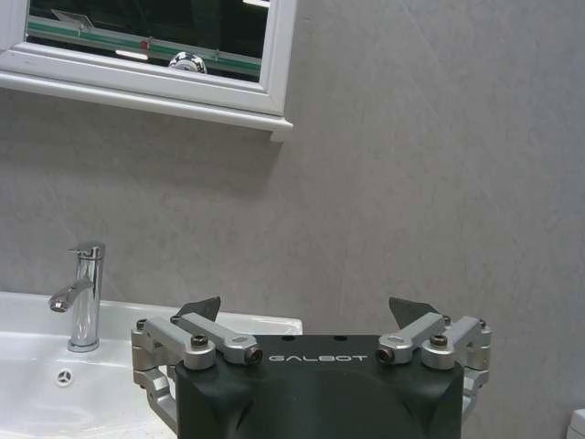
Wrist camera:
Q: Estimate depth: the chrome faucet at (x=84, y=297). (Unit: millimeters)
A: 613mm.
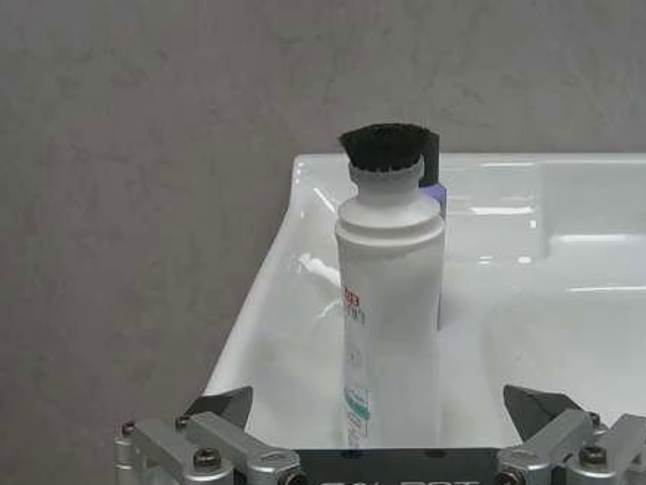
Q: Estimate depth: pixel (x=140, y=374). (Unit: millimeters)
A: 631mm.
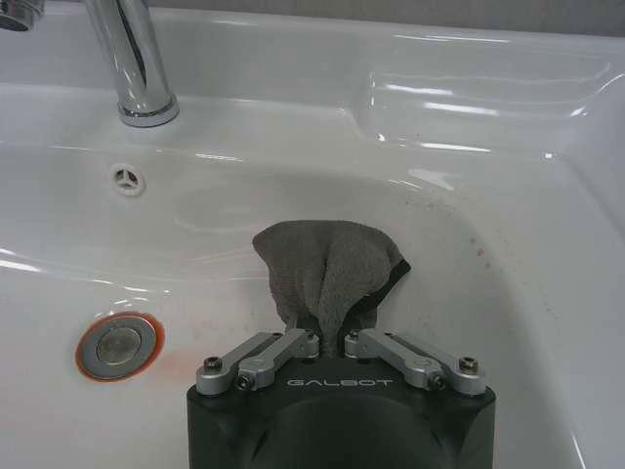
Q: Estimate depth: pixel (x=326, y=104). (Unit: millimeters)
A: 329mm.
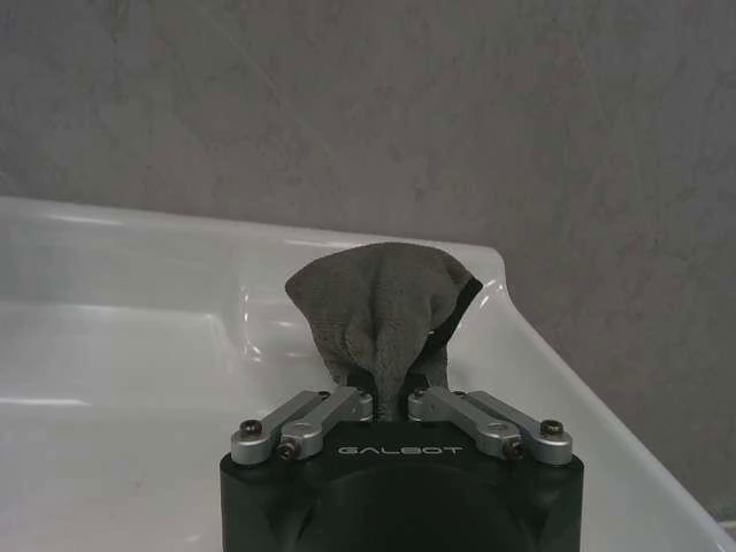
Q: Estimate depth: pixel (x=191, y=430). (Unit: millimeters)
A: 264mm.
